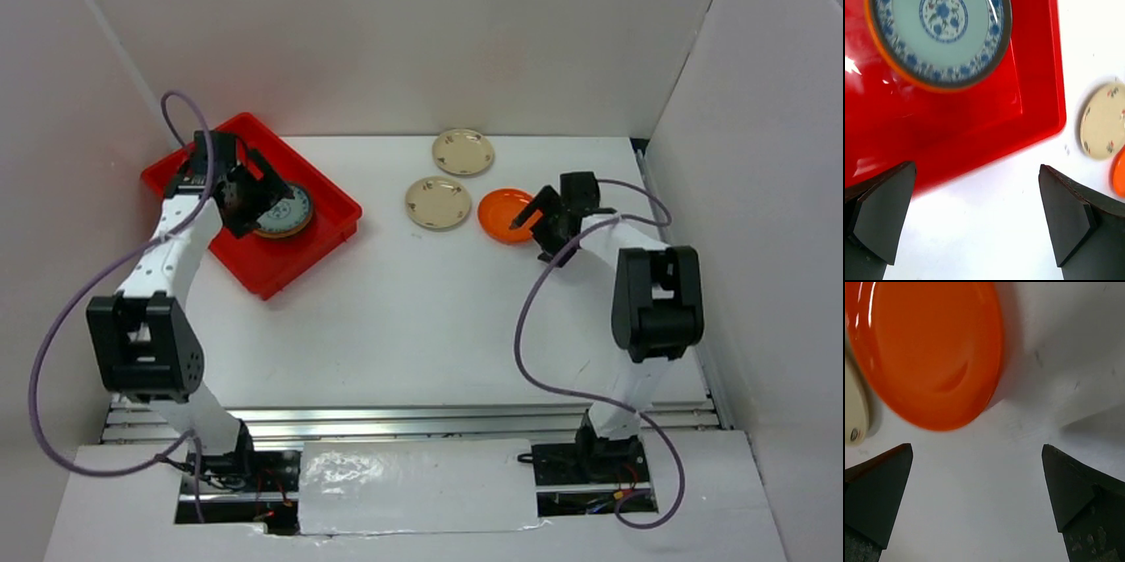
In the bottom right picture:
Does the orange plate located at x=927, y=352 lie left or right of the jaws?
Left.

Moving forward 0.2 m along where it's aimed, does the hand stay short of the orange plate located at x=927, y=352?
No.

